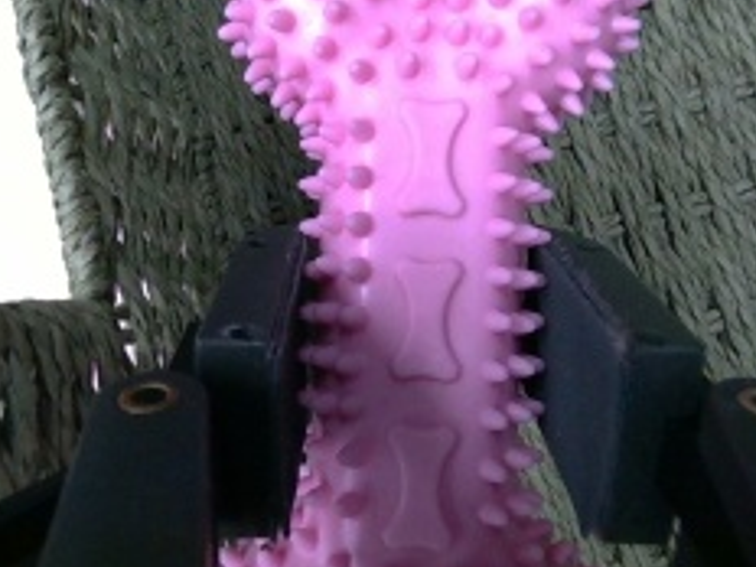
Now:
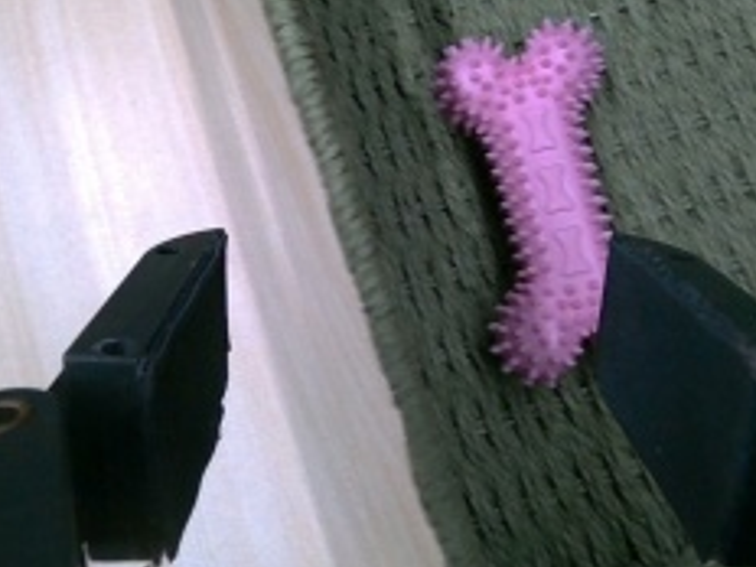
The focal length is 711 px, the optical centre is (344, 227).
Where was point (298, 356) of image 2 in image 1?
hidden
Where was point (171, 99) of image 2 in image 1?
[3, 120]
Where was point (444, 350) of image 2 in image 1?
hidden
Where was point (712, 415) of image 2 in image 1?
on the gripper
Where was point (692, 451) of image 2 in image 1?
on the gripper
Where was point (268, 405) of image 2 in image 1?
hidden
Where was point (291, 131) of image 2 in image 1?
hidden
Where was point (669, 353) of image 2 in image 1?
on the gripper
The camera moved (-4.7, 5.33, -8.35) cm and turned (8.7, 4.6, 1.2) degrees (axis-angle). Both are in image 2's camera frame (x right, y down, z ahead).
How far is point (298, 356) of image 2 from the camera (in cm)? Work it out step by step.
Same point in image 1: hidden, so can't triangulate
Depth by eye ≈ 25.9 cm
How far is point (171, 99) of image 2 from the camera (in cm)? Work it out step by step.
Same point in image 1: (3, 120)
Lens distortion: small
With the camera's turn undone = (3, 120) rotated by (-8.7, -4.6, -1.2) degrees = (-67, 235)
Parallax in x = -67 - 171 = -238 px
Pixels from centre = -67 - 344 = -411 px
Depth = (focal length * move right - pixels from centre * move ahead) / parallax = (711 * (-4.7) - (-411) * (-8.35)) / (-238) = (-3341.7 - 3431.85) / (-238) = -6773.55 / (-238) = 28.5 cm
